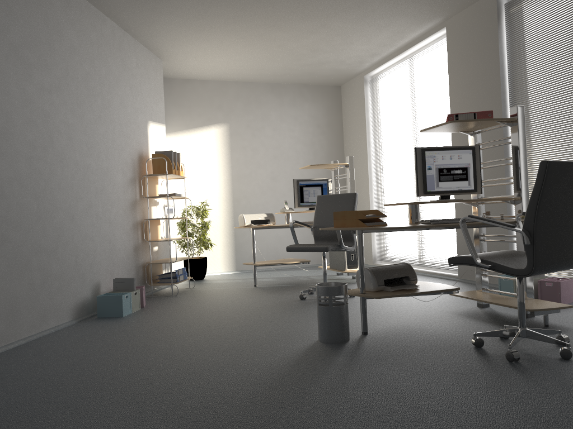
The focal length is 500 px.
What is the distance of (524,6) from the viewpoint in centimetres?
470

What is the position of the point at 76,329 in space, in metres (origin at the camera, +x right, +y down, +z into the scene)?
(-1.69, 0.93, 3.99)

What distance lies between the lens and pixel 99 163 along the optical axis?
484 centimetres

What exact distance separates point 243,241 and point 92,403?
5454 mm

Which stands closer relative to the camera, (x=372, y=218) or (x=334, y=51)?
(x=372, y=218)

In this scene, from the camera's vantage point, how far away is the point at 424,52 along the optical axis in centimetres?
626

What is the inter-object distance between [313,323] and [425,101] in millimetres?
3840

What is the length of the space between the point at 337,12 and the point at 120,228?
3258mm

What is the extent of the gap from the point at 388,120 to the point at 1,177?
16.9 ft

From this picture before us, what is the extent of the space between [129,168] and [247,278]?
2314 millimetres

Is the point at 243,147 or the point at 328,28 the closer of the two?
the point at 328,28

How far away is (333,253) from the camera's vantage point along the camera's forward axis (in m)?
6.29

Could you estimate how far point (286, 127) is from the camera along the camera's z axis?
26.3 feet

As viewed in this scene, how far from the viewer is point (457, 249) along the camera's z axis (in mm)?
5679

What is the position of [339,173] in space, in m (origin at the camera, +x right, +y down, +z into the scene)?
(0.89, -0.69, 8.31)

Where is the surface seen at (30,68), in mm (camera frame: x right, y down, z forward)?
(-1992, -1139, 3862)

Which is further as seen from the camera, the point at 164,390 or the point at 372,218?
the point at 372,218

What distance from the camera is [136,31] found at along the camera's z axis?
5570 millimetres

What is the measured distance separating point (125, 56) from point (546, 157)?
4463 millimetres

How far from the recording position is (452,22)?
18.3ft

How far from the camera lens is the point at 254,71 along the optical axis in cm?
731

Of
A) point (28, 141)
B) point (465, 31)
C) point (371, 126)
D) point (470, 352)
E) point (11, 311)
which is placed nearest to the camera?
point (470, 352)

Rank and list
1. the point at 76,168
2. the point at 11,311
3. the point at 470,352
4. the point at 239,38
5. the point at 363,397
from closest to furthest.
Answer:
the point at 363,397 → the point at 470,352 → the point at 11,311 → the point at 76,168 → the point at 239,38
